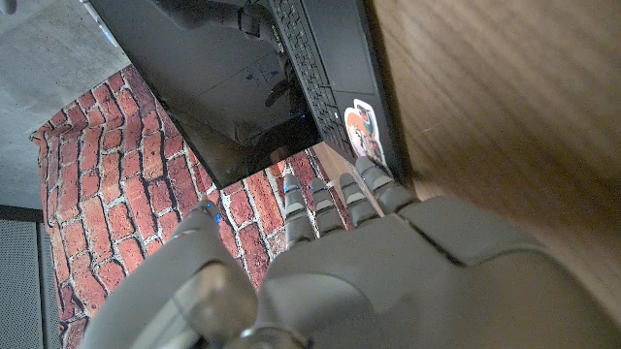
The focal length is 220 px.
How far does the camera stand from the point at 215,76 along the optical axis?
302mm

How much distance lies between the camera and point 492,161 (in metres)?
0.091

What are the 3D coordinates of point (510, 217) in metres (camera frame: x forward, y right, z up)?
(0.095, 0.090, -0.015)

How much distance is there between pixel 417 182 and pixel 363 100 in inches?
2.64

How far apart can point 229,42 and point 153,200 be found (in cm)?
55.2

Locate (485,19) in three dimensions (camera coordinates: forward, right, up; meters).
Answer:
(0.070, 0.058, 0.048)

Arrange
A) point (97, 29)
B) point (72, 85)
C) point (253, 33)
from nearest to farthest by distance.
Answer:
1. point (253, 33)
2. point (97, 29)
3. point (72, 85)

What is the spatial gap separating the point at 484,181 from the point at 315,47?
160 mm

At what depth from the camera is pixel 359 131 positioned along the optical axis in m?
0.185

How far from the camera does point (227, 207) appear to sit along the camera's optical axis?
2.037 ft

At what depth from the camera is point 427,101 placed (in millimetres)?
110

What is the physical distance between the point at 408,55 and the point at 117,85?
109.4cm

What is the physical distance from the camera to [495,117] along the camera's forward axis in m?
0.081

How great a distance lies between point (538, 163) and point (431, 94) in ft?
0.161

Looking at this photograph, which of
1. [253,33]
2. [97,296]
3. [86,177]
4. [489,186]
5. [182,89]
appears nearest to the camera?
[489,186]

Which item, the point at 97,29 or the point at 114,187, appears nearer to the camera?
the point at 114,187

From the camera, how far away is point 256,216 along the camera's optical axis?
60.2cm

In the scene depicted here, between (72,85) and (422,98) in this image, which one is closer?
(422,98)

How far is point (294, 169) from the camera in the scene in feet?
2.050

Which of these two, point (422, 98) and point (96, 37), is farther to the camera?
point (96, 37)

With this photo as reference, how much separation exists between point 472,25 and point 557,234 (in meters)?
0.076

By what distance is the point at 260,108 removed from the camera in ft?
1.077

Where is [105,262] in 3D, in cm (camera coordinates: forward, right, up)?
(61.9, -57.5, -21.6)
